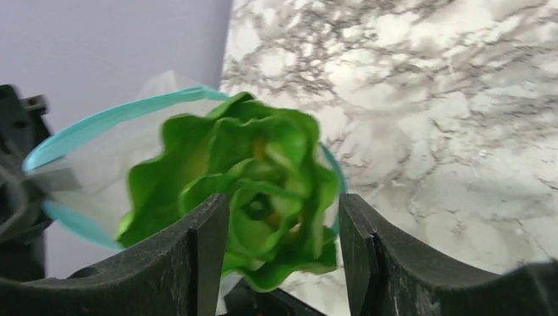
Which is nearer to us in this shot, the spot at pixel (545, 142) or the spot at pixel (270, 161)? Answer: spot at pixel (270, 161)
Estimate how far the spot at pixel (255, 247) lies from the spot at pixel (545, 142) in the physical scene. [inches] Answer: 9.9
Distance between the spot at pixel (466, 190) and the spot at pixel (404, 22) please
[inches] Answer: 8.1
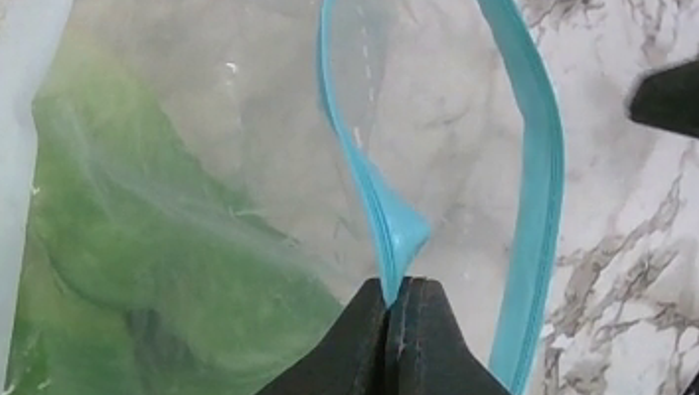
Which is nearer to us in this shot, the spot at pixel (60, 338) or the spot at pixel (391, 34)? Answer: spot at pixel (60, 338)
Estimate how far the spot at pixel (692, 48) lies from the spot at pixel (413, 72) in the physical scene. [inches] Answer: 6.9
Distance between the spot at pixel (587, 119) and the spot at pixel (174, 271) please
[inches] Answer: 9.0
